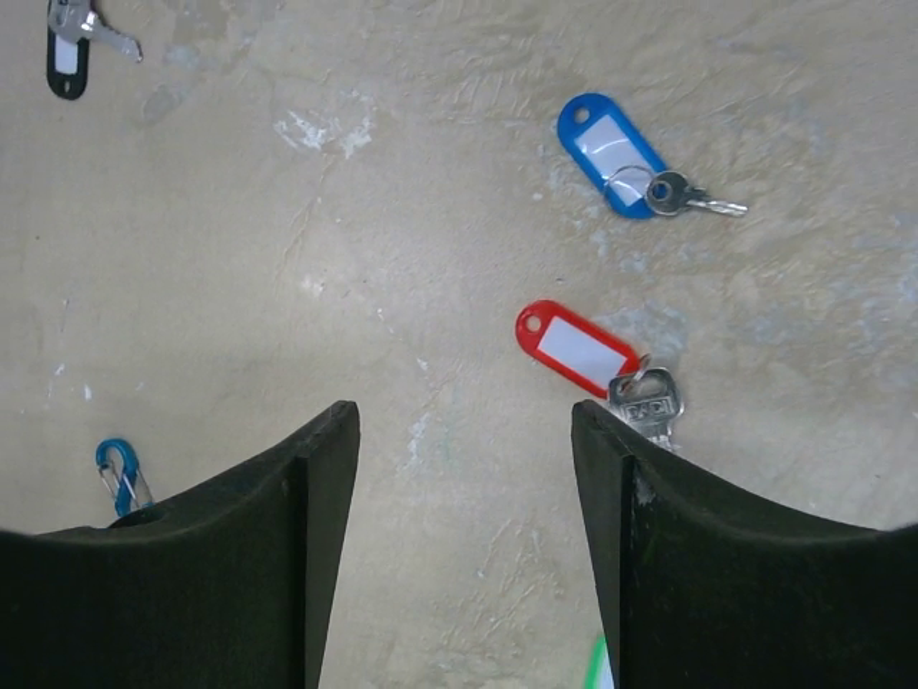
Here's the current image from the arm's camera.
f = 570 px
(1) Would cropping away the left half of this picture keep the blue-tagged key at (597,135) in view?
Solution: Yes
(2) If a loop walks image rows from top to bottom, which of the thin red-tagged key at (560,338) or the blue-tagged key at (597,135) does it hit first?
Solution: The blue-tagged key
(3) Does a band rising from the image's bottom edge touch the thin red-tagged key at (560,338) before it touches the blue-tagged key at (597,135)?
Solution: Yes
